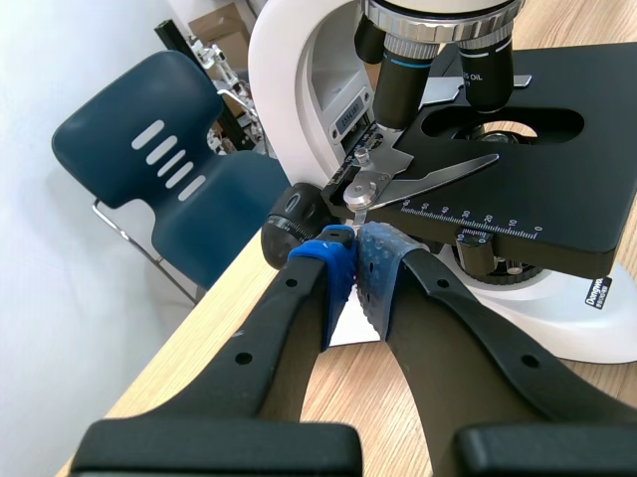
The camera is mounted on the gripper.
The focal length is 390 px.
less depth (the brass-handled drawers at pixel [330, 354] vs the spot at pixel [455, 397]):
not found
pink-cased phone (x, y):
pink-cased phone not visible
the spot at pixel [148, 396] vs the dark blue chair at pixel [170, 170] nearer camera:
spot at pixel [148, 396]
